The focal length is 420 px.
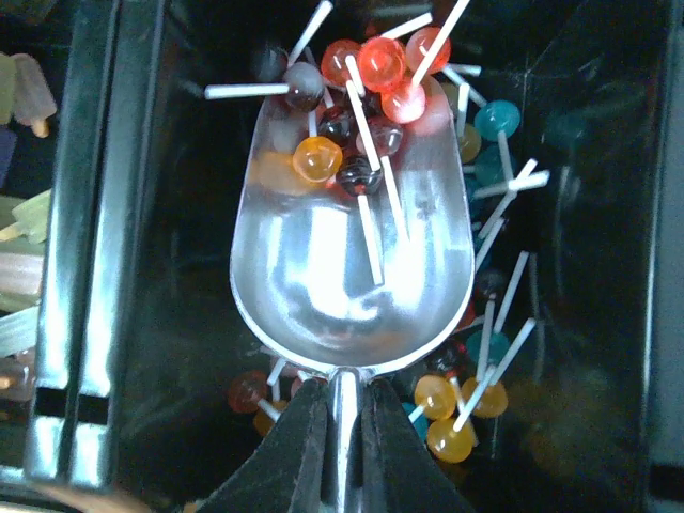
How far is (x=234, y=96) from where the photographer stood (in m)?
0.12

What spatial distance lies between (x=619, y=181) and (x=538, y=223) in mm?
41

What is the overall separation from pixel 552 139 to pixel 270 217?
0.304 feet

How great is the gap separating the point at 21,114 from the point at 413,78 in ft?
0.44

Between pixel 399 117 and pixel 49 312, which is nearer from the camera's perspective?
pixel 49 312

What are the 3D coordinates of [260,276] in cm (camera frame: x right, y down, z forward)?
(-2.0, 0.5, 10.4)

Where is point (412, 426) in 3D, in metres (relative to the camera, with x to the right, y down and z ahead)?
(0.012, 0.029, 0.070)

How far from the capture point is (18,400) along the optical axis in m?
0.14

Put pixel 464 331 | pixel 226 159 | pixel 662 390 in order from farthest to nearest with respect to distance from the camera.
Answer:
1. pixel 464 331
2. pixel 226 159
3. pixel 662 390

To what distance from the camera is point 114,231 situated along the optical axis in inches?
3.33

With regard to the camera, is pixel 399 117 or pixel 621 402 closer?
pixel 621 402

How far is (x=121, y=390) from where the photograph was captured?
0.277 ft

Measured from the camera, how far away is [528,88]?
0.15 meters

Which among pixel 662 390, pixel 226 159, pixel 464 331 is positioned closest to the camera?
pixel 662 390

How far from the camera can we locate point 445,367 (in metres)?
0.14

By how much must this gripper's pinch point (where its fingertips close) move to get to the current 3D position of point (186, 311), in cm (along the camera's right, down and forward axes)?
(-4.1, -2.0, 1.1)

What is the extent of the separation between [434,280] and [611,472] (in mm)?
57

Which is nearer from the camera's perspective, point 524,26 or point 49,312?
point 49,312

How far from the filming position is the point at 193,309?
11.0 centimetres

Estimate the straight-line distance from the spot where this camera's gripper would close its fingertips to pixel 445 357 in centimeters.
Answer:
5.5

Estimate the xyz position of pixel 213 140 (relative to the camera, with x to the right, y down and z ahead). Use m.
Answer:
(-0.034, -0.031, 0.111)

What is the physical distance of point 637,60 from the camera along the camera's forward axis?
0.313 ft

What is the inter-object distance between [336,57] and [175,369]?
0.328ft

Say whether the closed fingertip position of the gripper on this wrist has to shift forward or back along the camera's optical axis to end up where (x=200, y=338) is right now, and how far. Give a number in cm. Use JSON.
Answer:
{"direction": "forward", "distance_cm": 1.9}

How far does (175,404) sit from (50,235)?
0.05 metres

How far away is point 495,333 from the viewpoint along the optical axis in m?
0.14

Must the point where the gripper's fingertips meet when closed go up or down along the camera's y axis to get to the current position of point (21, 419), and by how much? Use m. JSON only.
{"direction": "down", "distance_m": 0.019}
